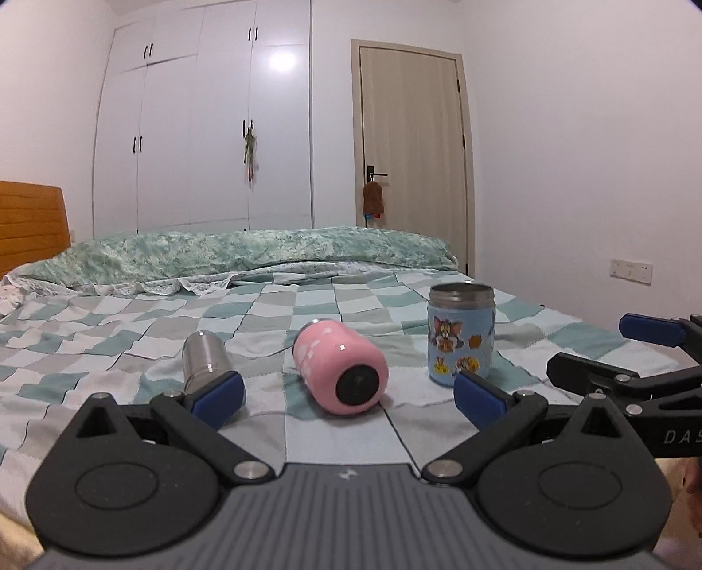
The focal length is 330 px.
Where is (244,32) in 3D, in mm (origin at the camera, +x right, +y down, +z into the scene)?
(-808, -1924, 1882)

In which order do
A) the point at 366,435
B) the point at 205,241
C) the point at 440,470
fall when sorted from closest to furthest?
the point at 440,470, the point at 366,435, the point at 205,241

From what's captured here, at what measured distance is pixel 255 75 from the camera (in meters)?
1.970

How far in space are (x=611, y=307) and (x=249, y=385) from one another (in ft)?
5.264

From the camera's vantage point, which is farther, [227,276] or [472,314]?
[227,276]

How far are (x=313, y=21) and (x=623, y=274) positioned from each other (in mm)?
2637

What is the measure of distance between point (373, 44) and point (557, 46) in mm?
1387

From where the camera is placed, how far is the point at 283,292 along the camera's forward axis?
876 mm

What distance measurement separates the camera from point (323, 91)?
2076mm

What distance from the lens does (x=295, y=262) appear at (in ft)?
3.393

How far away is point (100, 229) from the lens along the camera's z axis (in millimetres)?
1958

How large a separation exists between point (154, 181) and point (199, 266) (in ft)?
4.850

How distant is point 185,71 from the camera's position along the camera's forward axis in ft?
6.126

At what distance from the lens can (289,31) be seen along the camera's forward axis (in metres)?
1.938

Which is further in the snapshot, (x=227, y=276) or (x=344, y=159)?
(x=344, y=159)

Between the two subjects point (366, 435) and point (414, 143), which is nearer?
point (366, 435)

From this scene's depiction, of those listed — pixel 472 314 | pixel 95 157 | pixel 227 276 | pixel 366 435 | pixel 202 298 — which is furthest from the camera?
pixel 95 157

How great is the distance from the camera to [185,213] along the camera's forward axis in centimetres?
206.4

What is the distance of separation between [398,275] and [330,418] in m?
0.754

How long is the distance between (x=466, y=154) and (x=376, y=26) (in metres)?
1.276

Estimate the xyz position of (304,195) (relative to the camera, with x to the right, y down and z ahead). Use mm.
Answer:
(-314, -606, 2185)

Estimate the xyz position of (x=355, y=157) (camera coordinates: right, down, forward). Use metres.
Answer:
(0.032, -0.894, 2.196)

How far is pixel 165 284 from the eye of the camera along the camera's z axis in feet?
3.031
